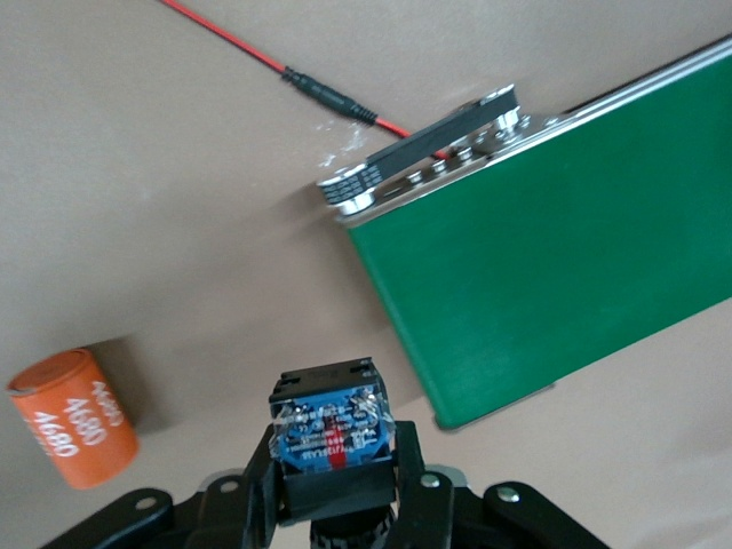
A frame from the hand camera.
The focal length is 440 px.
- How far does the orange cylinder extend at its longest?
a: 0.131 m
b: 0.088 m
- b
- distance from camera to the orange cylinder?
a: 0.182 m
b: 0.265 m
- b
